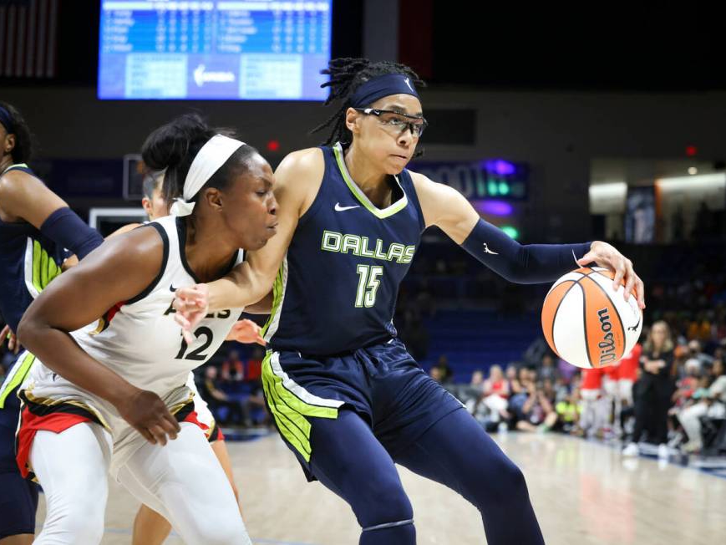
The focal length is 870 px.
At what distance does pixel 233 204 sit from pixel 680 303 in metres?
15.3

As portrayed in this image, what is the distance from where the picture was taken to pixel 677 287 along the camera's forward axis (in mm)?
17409

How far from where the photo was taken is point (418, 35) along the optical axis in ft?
42.7

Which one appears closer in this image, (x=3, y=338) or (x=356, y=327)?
(x=356, y=327)

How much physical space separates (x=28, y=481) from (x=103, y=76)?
9476 mm

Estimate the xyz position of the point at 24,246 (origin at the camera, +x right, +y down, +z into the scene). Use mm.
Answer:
(-1159, -90, 2970)

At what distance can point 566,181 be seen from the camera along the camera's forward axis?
17.9m

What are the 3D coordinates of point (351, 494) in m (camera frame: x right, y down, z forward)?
(-0.03, 0.60, 2.34)

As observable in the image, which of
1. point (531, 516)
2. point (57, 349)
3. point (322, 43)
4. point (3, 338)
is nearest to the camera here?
point (57, 349)

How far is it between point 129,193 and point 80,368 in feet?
19.3

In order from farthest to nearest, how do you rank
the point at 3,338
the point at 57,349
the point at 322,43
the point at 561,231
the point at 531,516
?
1. the point at 561,231
2. the point at 322,43
3. the point at 3,338
4. the point at 531,516
5. the point at 57,349

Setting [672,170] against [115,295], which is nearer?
[115,295]

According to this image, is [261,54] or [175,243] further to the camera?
[261,54]

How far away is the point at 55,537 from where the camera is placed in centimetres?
207

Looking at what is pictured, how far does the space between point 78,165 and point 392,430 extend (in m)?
15.8

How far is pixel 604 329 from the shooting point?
2.96 meters

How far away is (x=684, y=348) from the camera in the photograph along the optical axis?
11901mm

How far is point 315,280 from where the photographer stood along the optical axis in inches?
104

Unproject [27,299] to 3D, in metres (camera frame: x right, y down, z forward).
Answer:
(-1.15, 0.09, 2.96)

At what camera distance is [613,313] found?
293 cm

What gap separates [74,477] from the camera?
214 cm

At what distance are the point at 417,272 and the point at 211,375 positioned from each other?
20.1 ft

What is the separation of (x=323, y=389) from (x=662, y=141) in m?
16.7
